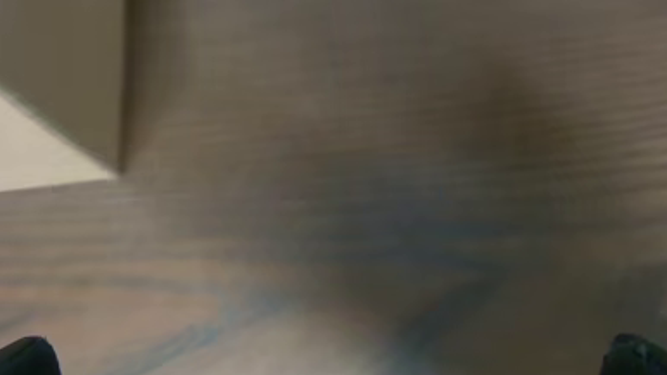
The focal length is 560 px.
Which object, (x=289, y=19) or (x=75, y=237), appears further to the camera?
(x=289, y=19)

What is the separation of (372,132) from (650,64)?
12.9cm

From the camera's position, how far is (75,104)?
0.219 m

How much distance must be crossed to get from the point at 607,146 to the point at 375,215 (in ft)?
0.341

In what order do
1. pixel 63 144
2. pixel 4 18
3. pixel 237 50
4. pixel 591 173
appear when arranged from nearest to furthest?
pixel 4 18 → pixel 63 144 → pixel 591 173 → pixel 237 50

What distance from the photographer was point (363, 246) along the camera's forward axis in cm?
23.6

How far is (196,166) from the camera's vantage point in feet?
0.827

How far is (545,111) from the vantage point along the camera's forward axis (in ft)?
0.816

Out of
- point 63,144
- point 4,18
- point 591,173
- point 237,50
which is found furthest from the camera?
point 237,50

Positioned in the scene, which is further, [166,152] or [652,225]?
[166,152]

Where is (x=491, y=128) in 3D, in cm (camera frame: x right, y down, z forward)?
(7.0, -2.6, 24.8)

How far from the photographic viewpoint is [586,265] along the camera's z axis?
0.227 m

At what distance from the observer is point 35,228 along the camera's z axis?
248 mm

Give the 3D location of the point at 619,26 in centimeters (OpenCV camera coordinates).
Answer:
(13.2, -7.5, 26.0)

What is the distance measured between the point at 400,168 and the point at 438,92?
4.1 centimetres

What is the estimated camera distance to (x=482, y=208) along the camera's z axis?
0.237 metres

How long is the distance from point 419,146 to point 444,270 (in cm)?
5.6

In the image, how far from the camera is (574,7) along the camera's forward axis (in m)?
0.265

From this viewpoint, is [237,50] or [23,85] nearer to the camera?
[23,85]

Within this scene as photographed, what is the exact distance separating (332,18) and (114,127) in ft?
0.378

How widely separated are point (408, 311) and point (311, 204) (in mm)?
60

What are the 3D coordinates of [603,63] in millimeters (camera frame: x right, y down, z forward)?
(122, -56, 254)

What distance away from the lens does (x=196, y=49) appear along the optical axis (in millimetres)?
271
